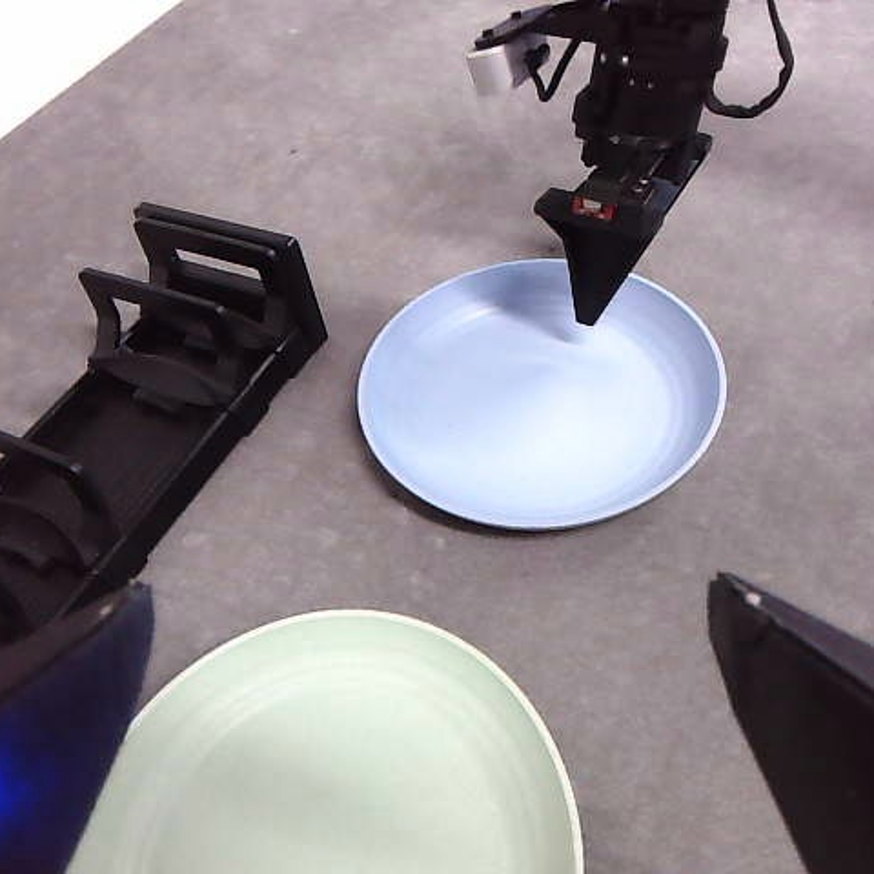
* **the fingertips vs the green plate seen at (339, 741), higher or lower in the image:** higher
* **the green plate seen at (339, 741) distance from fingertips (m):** 0.253
